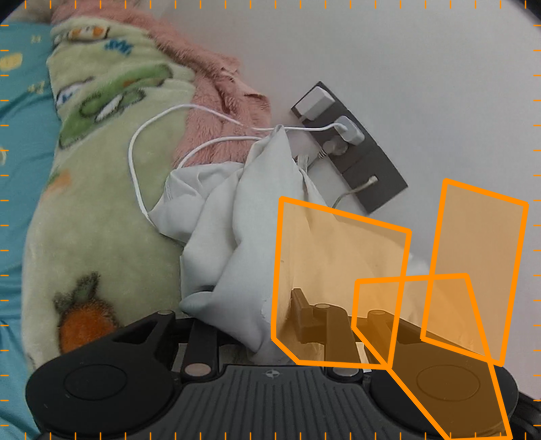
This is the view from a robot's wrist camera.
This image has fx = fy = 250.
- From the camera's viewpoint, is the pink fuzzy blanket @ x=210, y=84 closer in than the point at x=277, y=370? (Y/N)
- N.
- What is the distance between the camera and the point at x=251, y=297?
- Around 99 mm.
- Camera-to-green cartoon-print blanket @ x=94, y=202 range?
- Around 154 mm.
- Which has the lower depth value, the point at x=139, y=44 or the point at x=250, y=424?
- The point at x=250, y=424.
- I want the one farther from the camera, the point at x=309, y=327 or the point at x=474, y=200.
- The point at x=474, y=200.
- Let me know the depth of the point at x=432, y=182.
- Around 366 mm.
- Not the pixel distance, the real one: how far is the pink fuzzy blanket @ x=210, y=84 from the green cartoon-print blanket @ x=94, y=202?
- Around 236 mm.
